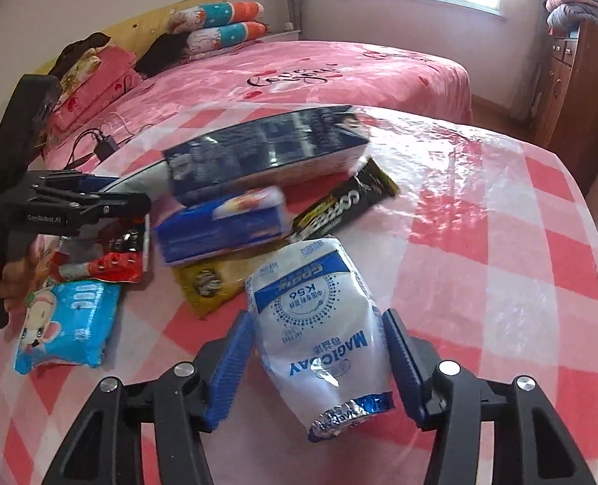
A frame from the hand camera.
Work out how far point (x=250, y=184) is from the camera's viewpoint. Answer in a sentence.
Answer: I'd estimate 16.6 centimetres.
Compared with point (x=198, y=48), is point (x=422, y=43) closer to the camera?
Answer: No.
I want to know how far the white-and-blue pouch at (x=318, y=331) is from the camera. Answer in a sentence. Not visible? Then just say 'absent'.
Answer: I'd say 10.2 centimetres.
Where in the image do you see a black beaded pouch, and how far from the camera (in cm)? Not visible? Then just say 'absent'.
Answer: absent
